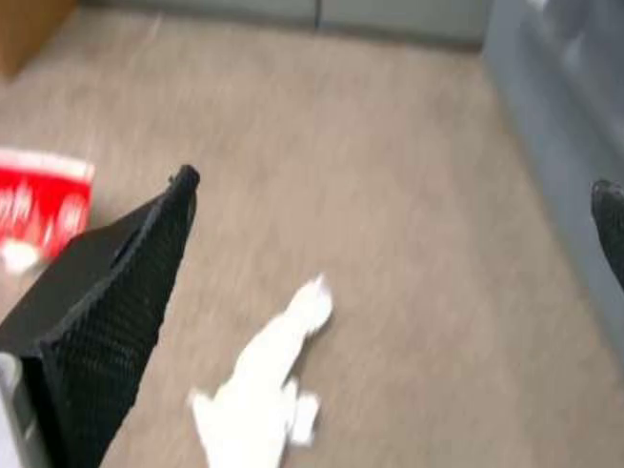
Estimate the camera's range to the white tissue at x=260, y=403. Measure in inches. A rough figure will do. Roughly 17 inches.
Does the red-and-white carton at x=30, y=209 or point x=386, y=37 sit farther from the camera? Point x=386, y=37.
Would you say point x=440, y=258 or point x=564, y=124 is farther from the camera? Point x=564, y=124.
Estimate the camera's range to point x=280, y=362. Measure in inches. A rough figure will do. Roughly 18 inches.
Hey, which is nearer the camera, point x=46, y=175 or point x=139, y=428? Point x=139, y=428.
Please report the distance between the lens and point x=527, y=316. Measure in inches. A rough figure will do. Roughly 20 inches.
